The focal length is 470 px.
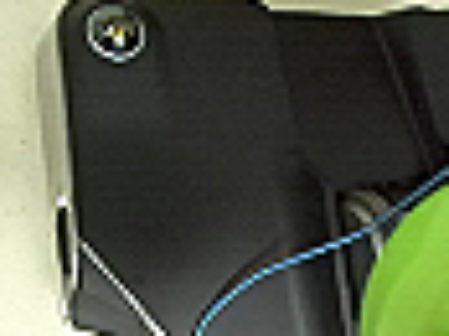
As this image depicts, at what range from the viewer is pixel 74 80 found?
453 millimetres

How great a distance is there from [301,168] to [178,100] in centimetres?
13.9

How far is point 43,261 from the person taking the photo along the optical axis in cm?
69.2

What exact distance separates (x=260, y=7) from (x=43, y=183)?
40.3 cm

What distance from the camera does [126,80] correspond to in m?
0.465

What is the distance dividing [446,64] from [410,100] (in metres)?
0.071

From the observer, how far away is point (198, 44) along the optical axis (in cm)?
49.2

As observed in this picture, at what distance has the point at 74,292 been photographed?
0.438 meters

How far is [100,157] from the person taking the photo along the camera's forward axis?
0.442m

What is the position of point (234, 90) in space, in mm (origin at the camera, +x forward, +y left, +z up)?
(486, -12, 80)

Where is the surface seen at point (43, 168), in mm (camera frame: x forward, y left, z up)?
(712, 256, 0)

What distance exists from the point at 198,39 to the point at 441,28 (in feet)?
1.104

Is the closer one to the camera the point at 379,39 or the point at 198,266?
the point at 198,266

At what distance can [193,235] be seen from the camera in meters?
0.435

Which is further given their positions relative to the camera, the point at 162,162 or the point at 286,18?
the point at 286,18

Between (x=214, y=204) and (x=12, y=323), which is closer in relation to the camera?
(x=214, y=204)

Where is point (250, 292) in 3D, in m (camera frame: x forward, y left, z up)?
(0.427, -0.024, -0.113)

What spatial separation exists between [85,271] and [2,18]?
19.22 inches

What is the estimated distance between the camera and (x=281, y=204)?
454 millimetres

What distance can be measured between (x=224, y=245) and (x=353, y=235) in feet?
0.390

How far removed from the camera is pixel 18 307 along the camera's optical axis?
2.221 feet
